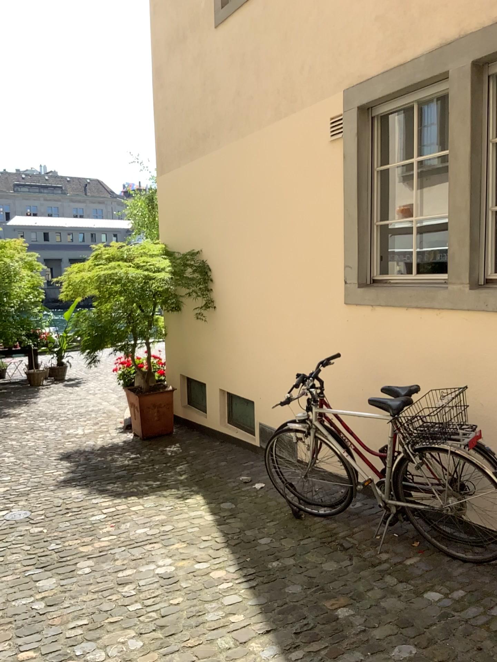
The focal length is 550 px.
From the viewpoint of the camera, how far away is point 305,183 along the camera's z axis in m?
4.47

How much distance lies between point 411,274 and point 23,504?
3.49 meters

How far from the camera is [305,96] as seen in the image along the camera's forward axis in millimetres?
4379

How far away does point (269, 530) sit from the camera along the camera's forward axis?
3.61m

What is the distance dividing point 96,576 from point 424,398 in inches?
87.9

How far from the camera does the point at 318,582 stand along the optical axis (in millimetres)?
2889

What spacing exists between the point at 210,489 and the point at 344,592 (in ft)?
6.22

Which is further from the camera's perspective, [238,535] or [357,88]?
[357,88]

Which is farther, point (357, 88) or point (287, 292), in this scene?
point (287, 292)

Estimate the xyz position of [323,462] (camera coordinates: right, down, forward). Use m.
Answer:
(0.60, 1.09, 4.51)

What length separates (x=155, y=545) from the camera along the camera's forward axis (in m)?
3.45

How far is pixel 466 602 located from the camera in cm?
261

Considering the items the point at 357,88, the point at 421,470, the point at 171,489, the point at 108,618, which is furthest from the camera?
the point at 171,489

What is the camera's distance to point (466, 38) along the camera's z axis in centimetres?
308

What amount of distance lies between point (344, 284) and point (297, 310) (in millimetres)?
665

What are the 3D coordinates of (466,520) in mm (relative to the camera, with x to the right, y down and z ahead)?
(1307, 1153, 3338)

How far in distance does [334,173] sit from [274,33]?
56.2 inches

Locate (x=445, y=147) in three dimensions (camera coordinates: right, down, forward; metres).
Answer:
(1.24, -1.15, 3.50)

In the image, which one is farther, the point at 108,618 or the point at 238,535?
the point at 238,535

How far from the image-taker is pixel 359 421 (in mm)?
4109

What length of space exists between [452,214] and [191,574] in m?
2.52

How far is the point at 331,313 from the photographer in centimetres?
432

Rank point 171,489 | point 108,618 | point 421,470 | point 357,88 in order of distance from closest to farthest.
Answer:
point 108,618 < point 421,470 < point 357,88 < point 171,489
